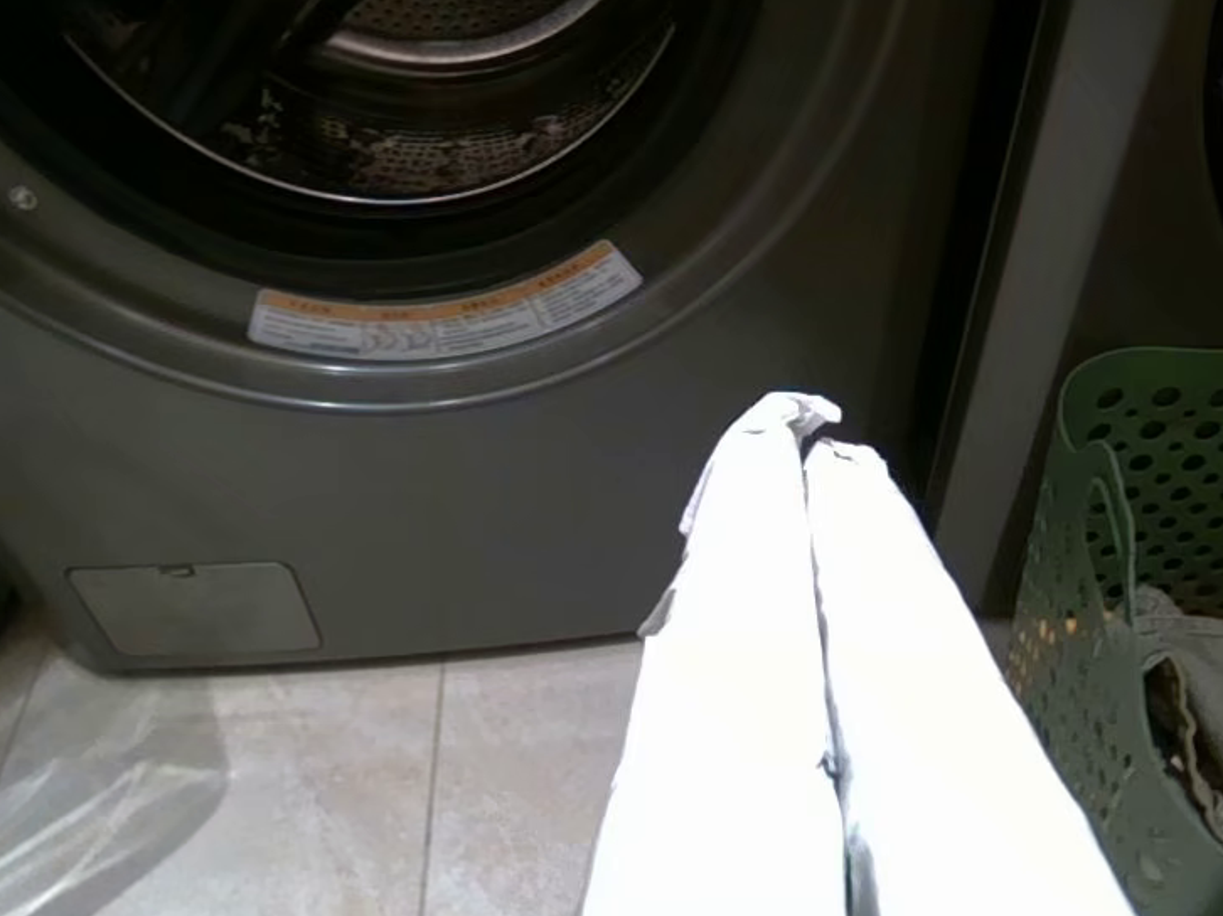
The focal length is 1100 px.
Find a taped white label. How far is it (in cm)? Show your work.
Location: (477, 324)
Endpoints: (252, 338), (642, 282)
Apparent size = √((642 − 252)² + (338 − 282)²) = 394 px
Physical size ≈ 23.3 cm
Depth = focal length × physical size / apparent size = 1100 × 23.3 / 394 = 65.1 cm
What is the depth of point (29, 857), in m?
0.762
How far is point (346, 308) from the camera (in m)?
0.645
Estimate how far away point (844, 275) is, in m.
0.650
